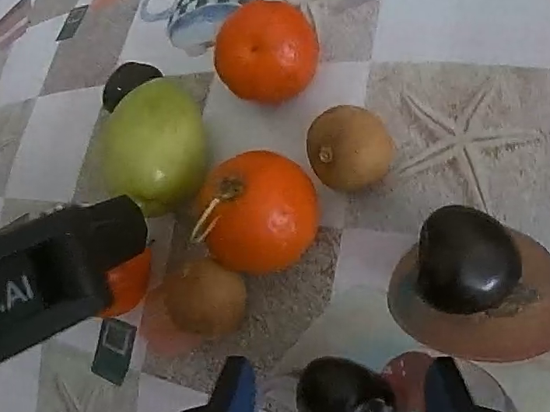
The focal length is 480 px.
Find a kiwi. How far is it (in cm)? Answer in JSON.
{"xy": [348, 139], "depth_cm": 13.4}
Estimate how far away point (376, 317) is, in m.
0.143
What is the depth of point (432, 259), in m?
0.122
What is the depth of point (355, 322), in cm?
14.5
